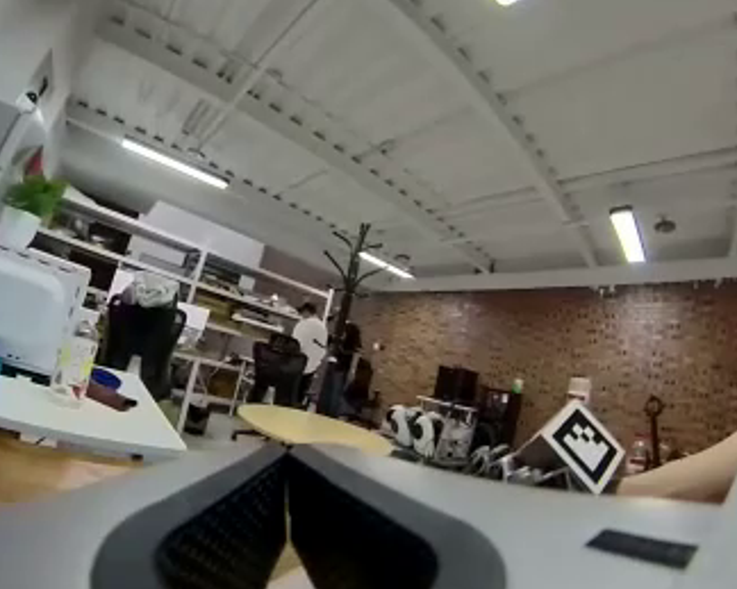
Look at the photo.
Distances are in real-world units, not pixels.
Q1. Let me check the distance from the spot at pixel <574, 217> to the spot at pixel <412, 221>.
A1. Roughly 155 centimeters

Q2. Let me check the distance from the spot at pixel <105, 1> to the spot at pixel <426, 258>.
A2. Roughly 452 centimeters

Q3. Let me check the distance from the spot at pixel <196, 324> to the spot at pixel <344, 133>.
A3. Roughly 202 centimeters

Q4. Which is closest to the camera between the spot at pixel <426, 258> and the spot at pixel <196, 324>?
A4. The spot at pixel <196, 324>

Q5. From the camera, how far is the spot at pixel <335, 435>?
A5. Roughly 117 centimeters

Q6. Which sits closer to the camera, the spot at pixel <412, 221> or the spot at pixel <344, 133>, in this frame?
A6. The spot at pixel <344, 133>

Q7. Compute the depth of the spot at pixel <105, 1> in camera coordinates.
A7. Roughly 129 centimeters

